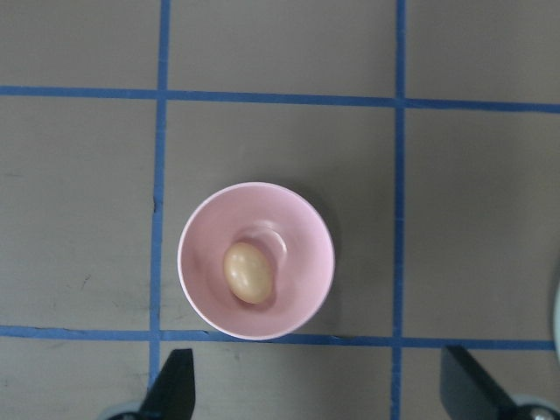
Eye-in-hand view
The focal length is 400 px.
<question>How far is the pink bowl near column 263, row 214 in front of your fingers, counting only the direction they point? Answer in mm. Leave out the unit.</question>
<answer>240</answer>
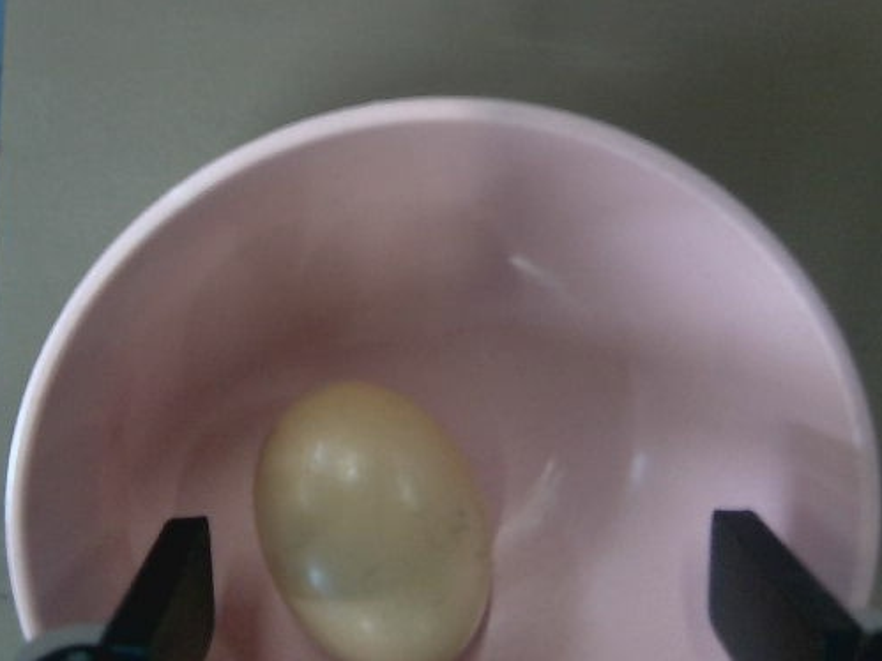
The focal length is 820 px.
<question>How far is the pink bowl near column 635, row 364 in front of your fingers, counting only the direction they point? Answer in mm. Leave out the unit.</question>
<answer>9</answer>
